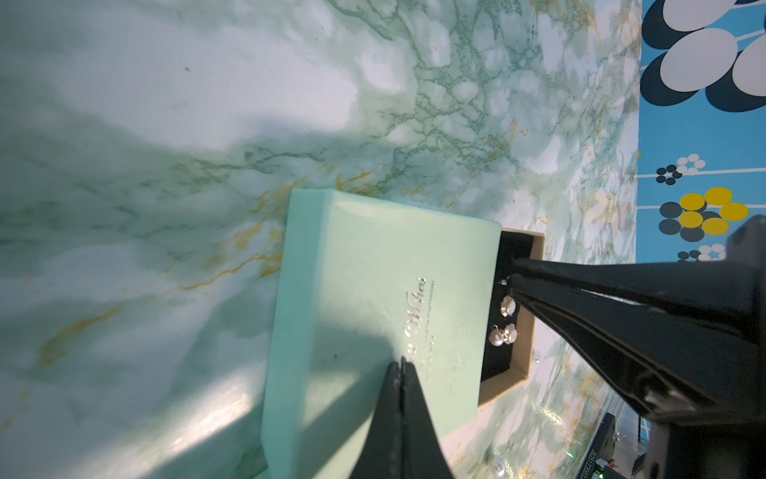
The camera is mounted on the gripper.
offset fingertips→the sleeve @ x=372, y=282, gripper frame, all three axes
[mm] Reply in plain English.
Estimate: 6mm left, 33mm up and 11mm forward.
